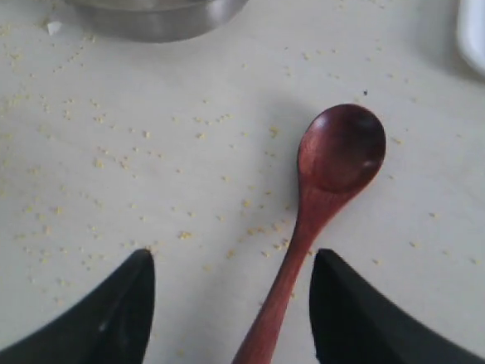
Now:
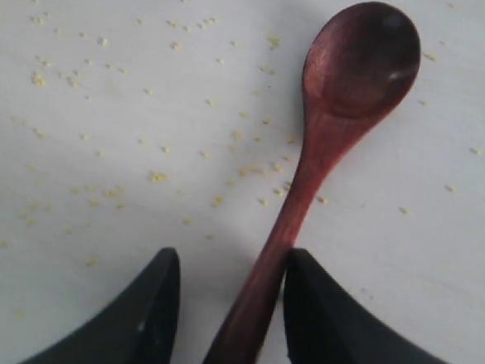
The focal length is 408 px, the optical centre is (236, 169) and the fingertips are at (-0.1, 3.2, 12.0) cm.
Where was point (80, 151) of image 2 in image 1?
[128, 216]
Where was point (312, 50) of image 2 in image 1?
[304, 138]
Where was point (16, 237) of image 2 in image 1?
[76, 279]
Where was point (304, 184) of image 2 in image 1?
[300, 241]
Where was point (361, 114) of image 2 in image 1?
[342, 188]
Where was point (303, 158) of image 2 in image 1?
[298, 221]
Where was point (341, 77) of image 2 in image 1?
[327, 160]
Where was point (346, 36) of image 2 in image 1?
[330, 129]
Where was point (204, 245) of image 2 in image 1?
[220, 287]
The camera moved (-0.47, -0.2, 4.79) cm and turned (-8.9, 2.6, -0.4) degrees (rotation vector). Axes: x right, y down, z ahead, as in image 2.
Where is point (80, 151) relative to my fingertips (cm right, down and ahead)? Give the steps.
Match in image 1: (128, 216)
Lens distortion: small
With the camera's turn undone = (128, 216) rotated by (8.9, -2.6, 0.4) degrees = (108, 152)
Shift in x = 108 − 80 = 28 px
Pixels from centre = 108 − 236 = -128 px
Depth = (focal length × move right − pixels from centre × move ahead) / shift = (408 × (-0.47) − (-128) × 4.79) / 28 = (-191.76 − (-613.12)) / 28 = 421.36 / 28 = 15.0 cm
Right of the camera = (x − centre x) × depth / focal length = (80 − 236) × 15.0 / 408 = -5.7 cm
Down from the camera = (y − centre y) × depth / focal length = (151 − 169) × 15.0 / 408 = -0.7 cm
From the fingertips = (right, down, depth) − fingertips = (-5.7, -0.7, 15.0) − (-0.1, 3.2, 12.0) = (-5.6, -3.9, 3.0) cm
Would closing now pinch that exact spot? no
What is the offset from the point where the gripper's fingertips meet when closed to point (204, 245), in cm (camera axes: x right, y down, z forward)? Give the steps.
Match in image 1: (220, 287)
Lens distortion: small
With the camera's turn undone = (220, 287) rotated by (8.9, -2.6, 0.4) degrees = (202, 221)
Shift in y = 221 − 245 = -24 px
Pixels from centre = 221 − 169 = 52 px
Depth = (focal length × move down − pixels from centre × move ahead) / shift = (408 × (-0.2) − 52 × 4.79) / (-24) = (-81.6 − 249.08) / (-24) = -330.68 / (-24) = 13.8 cm
Right of the camera = (x − centre x) × depth / focal length = (204 − 236) × 13.8 / 408 = -1.1 cm
Down from the camera = (y − centre y) × depth / focal length = (245 − 169) × 13.8 / 408 = 2.6 cm
From the fingertips = (right, down, depth) − fingertips = (-1.1, 2.6, 13.8) − (-0.1, 3.2, 12.0) = (-1.0, -0.6, 1.8) cm
Would closing now pinch that exact spot? no
